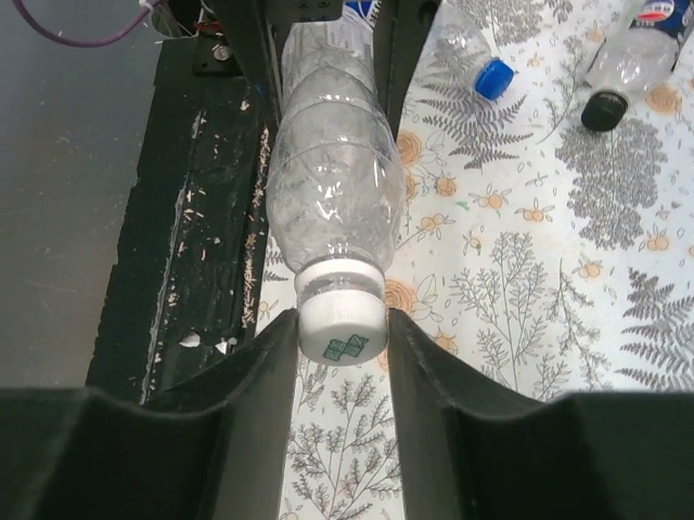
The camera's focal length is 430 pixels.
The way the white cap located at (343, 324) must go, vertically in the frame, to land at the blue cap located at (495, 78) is up.
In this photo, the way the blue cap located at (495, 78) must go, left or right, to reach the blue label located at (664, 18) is right.
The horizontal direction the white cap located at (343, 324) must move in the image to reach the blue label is right.
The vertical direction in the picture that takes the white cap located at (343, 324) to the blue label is up.
